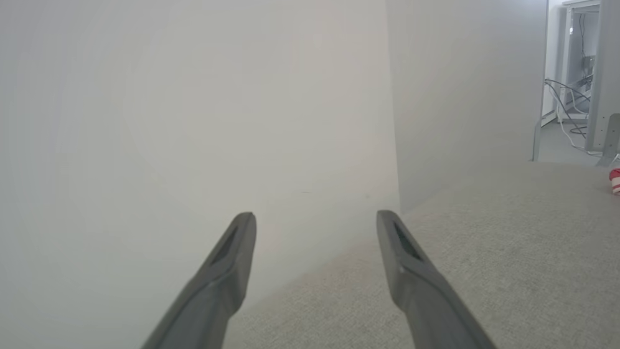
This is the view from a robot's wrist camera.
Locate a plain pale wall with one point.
173,109
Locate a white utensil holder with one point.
I can't answer that: there isn't a white utensil holder in the photo.
